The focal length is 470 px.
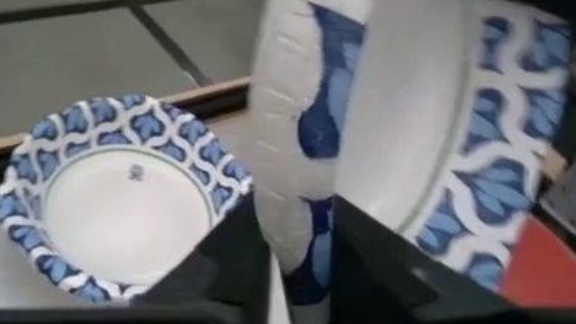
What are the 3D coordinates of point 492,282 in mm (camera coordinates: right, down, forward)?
(82, 48, 199)

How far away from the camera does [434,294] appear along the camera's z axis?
0.209 feet

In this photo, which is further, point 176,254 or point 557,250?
point 557,250

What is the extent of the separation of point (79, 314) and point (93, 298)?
0.28 metres

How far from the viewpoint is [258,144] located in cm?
7.1

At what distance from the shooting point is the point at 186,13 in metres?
2.17

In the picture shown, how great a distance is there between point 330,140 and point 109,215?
0.34 m

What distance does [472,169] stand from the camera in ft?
0.69

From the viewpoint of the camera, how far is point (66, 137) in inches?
14.29

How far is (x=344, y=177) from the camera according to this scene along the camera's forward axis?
169 mm

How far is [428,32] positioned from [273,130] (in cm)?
14.0

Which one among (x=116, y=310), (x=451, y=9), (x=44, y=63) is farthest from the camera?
(x=44, y=63)

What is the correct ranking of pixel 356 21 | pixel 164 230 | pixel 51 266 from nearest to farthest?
pixel 356 21
pixel 51 266
pixel 164 230

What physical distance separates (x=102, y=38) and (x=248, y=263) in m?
1.95

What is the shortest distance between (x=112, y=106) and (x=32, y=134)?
7.3 cm

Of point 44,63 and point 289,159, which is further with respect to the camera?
point 44,63

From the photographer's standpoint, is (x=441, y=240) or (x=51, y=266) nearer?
(x=441, y=240)

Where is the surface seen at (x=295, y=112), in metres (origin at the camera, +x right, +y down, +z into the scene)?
(0.001, -0.007, 0.068)

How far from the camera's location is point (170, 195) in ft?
1.35

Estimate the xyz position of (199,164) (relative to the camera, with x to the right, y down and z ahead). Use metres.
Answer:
(-0.082, 0.002, 0.426)

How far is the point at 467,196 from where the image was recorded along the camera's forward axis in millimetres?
207

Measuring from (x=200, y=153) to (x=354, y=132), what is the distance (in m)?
0.28

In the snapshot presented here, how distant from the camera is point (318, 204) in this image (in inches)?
2.94
